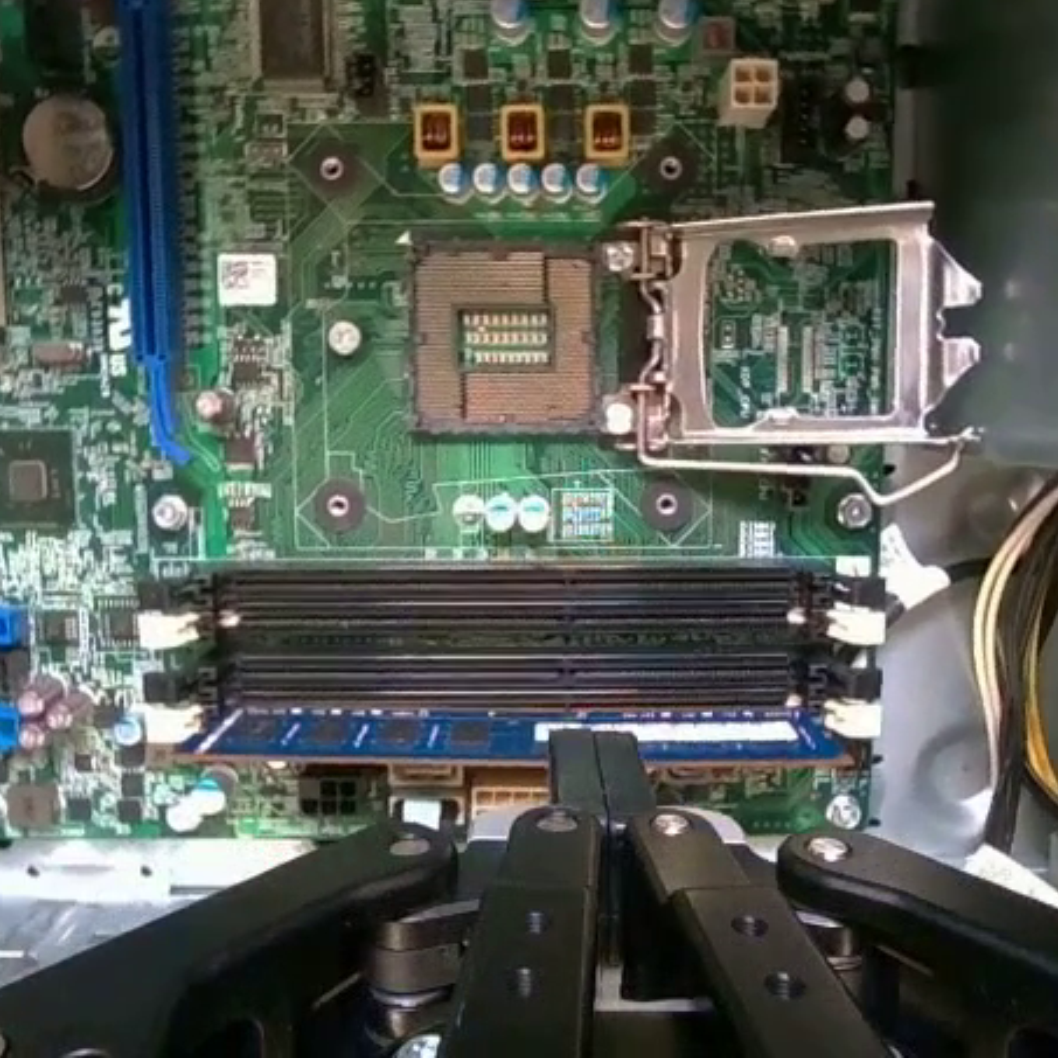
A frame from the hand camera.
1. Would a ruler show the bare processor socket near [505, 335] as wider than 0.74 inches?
Yes
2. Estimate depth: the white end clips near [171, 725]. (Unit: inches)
7.9 inches
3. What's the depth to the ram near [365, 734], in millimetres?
198 millimetres
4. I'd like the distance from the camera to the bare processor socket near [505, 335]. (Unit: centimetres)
20.7 centimetres
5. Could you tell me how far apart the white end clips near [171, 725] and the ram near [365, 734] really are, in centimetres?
4.3 centimetres
